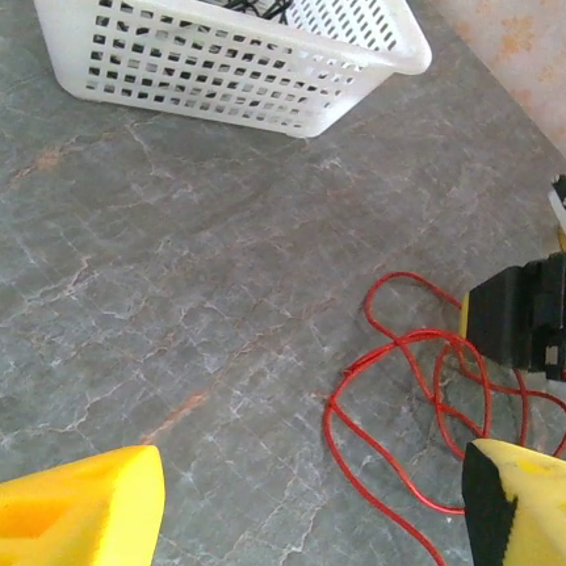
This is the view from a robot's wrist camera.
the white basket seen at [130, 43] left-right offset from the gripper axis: Left by 10.2cm
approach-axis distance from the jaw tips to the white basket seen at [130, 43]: 24.7cm
